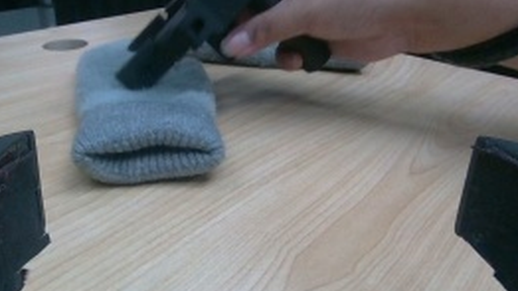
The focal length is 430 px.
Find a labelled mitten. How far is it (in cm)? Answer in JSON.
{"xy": [147, 139], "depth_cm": 22.3}
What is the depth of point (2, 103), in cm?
33.4
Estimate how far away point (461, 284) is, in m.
0.172
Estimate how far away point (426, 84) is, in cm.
38.7
